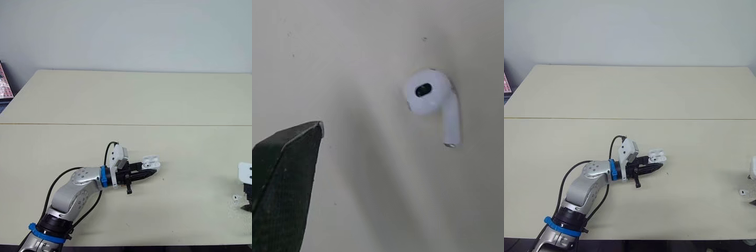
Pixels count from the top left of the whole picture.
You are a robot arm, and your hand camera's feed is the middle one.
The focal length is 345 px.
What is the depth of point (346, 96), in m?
0.135
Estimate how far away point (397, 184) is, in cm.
14.3
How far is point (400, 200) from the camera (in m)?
0.144
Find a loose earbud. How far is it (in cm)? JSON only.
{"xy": [431, 98], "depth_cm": 13.0}
